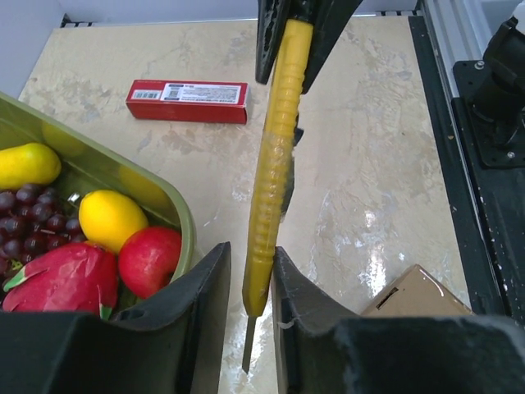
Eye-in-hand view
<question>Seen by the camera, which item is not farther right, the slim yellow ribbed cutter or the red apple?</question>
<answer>the red apple</answer>
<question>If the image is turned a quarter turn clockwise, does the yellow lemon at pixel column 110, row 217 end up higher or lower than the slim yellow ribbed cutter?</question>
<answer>higher</answer>
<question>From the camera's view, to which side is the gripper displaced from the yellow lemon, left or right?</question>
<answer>right</answer>
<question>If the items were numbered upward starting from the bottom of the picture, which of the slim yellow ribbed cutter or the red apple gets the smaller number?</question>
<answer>the red apple</answer>
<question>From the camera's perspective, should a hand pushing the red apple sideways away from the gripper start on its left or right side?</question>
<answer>right</answer>
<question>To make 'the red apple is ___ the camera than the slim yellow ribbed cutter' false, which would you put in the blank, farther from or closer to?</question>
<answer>closer to</answer>
